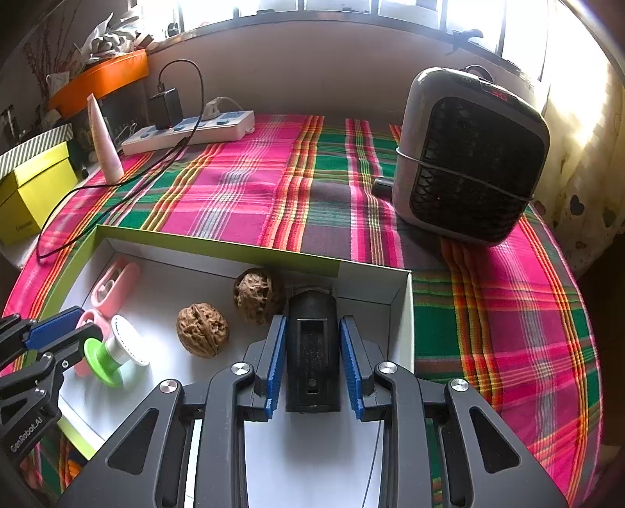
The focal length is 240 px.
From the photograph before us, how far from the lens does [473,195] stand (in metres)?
0.138

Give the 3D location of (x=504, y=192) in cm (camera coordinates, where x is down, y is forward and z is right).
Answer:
(-5.0, 12.5, 13.8)

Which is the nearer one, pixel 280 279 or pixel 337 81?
pixel 280 279

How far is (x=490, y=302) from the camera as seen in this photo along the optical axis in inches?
5.65

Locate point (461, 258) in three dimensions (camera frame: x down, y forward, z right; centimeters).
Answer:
(-0.3, 16.8, 12.3)

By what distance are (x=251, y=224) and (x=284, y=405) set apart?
0.136 m

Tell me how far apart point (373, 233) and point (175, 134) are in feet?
1.085

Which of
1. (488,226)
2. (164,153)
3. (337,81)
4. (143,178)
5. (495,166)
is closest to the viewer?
(495,166)

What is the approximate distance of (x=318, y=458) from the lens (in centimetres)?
8.9

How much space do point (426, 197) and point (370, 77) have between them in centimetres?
36.0

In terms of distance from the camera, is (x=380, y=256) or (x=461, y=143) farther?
(x=380, y=256)

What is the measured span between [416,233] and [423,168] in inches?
2.31

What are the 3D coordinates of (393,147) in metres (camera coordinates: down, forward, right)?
(-0.160, 0.294, 0.115)

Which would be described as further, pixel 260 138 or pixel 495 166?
pixel 260 138

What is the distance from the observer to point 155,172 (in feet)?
0.849

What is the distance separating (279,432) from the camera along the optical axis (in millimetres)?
98

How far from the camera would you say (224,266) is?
14.5 centimetres

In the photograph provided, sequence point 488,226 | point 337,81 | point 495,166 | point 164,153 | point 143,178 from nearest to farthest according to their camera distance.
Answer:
point 495,166
point 488,226
point 143,178
point 164,153
point 337,81

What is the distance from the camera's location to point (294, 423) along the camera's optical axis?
10.1 centimetres

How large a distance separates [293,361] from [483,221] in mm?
166

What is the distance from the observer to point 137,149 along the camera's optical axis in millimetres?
309

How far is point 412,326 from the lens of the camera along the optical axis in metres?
0.097

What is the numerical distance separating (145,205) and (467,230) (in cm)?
30.7
